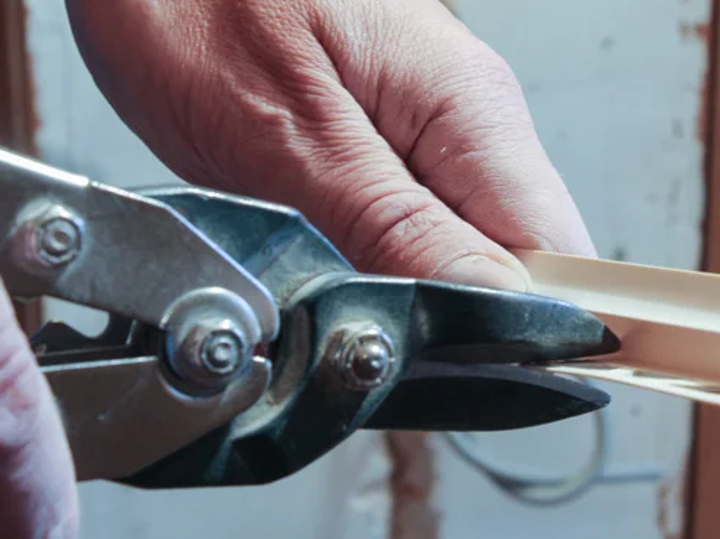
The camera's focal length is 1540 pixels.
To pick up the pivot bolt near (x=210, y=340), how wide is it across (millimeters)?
26 millimeters.
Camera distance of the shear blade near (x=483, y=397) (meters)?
0.407 meters.
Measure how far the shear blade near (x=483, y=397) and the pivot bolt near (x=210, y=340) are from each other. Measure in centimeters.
8.1 centimeters.
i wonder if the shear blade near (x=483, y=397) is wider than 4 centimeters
No.
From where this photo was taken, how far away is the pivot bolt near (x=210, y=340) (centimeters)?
36.6 centimeters.
